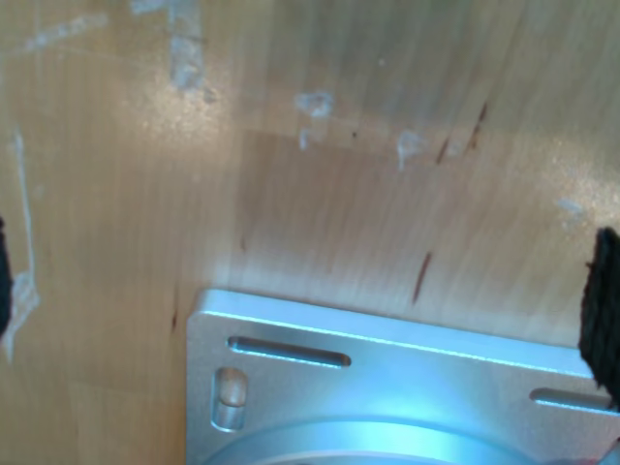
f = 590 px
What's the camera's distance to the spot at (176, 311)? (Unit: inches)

5.7 inches, roughly.

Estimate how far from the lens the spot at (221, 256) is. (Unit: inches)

Around 5.2 inches.

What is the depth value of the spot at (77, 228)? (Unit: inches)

About 5.2 inches.

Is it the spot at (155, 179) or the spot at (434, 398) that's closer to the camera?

The spot at (155, 179) is closer.

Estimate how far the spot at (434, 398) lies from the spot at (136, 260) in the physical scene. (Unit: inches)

Straight line: 3.1 inches.

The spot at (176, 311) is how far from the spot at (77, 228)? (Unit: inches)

1.2 inches

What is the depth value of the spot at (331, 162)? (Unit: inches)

4.6 inches from the camera.

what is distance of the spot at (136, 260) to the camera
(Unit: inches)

I'd estimate 5.4 inches.

